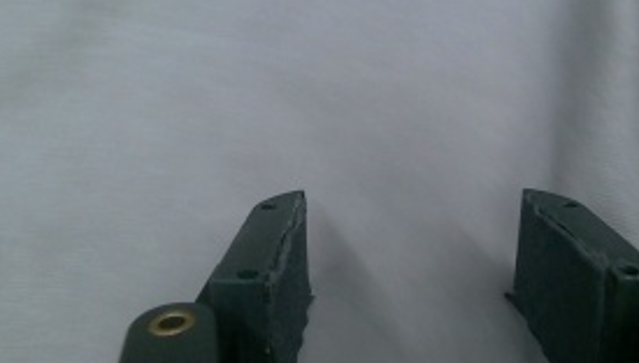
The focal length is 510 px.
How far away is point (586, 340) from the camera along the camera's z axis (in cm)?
7.2

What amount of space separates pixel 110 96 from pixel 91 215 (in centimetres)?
4.4

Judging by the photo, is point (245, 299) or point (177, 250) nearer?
point (245, 299)

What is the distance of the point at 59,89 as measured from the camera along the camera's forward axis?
0.178 meters

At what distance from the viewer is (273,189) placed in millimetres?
156

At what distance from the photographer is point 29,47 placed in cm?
18.7

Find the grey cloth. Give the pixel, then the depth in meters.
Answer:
(228, 63), 0.181 meters

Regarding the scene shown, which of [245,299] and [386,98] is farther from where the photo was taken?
[386,98]

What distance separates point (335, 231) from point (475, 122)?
5.6 centimetres

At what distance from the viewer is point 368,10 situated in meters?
0.181

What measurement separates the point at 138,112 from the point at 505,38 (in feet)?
0.413

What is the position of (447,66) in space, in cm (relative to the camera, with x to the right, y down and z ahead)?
(4.3, -3.9, 16.7)

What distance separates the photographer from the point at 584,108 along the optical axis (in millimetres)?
148

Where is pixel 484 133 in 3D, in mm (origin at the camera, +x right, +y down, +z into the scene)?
(51, -15, 153)

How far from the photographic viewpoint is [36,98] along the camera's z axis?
17.7cm

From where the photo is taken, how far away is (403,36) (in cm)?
17.4

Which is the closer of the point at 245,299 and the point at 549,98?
the point at 245,299

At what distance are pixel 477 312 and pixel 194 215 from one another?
8.6cm
